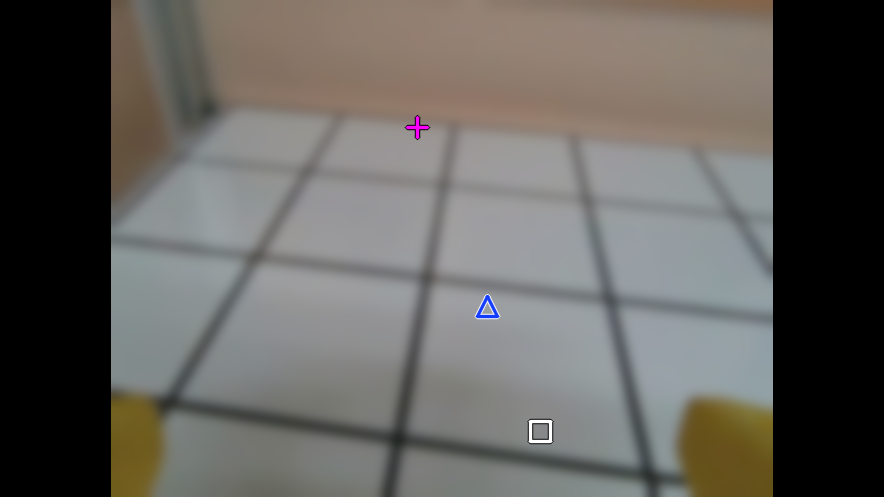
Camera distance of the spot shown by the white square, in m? 0.222
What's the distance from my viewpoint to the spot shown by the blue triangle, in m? 0.278
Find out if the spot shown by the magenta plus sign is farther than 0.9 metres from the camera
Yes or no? no
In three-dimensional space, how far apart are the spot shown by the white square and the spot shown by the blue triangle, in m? 0.074
